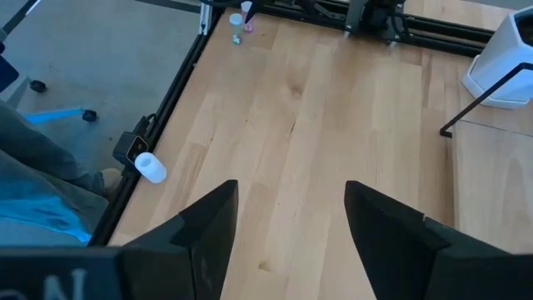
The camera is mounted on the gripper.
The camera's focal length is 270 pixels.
### Should the TCP slide left or right to align with the white bottle at x=150, y=167?
left

### What distance along the pointing axis separates the jaws from the white bottle at x=150, y=167? No need to be exact.
around 11 in

